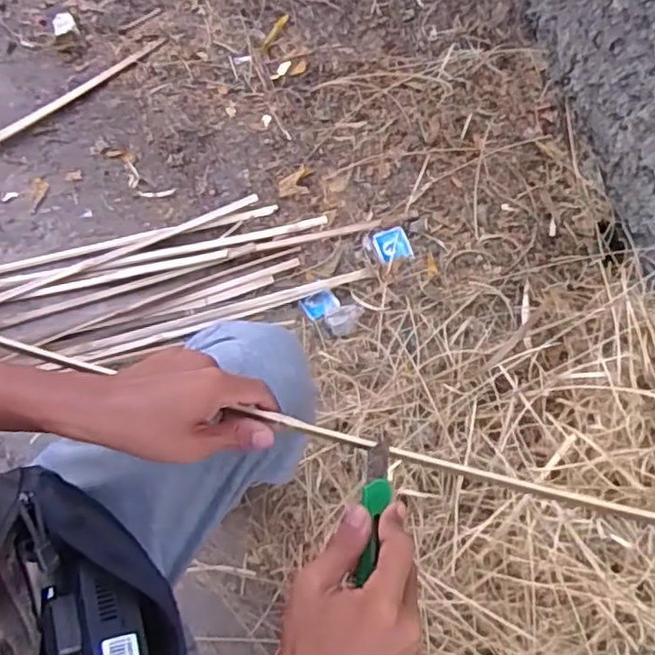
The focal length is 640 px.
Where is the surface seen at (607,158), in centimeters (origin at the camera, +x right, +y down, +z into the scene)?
(51.1, -30.7, 114.5)

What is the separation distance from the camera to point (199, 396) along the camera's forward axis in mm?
454

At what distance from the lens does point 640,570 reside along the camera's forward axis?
0.85m

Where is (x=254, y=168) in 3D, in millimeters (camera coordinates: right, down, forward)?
(-136, -296, 1186)

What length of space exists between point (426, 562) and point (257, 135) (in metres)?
0.80

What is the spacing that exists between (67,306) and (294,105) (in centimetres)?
55.6

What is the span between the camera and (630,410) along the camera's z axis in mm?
901

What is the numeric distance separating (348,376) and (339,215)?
0.998ft

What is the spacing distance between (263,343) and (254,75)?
33.23 inches

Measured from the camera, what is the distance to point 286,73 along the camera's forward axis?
4.045ft

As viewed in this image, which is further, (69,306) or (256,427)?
(69,306)

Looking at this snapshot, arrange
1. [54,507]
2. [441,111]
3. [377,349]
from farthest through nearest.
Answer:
[441,111]
[377,349]
[54,507]

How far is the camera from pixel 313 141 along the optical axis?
3.915 feet

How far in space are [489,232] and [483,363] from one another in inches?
10.18

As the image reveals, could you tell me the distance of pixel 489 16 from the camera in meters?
1.19

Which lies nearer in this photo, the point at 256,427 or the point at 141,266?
the point at 256,427

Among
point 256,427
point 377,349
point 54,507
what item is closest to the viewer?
point 54,507

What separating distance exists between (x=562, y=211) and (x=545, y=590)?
2.117 feet

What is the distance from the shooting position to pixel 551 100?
118.1 cm

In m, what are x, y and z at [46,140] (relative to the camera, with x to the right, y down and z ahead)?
(-0.524, -0.349, 1.199)

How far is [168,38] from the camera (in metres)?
1.27

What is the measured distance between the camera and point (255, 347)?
55.8cm
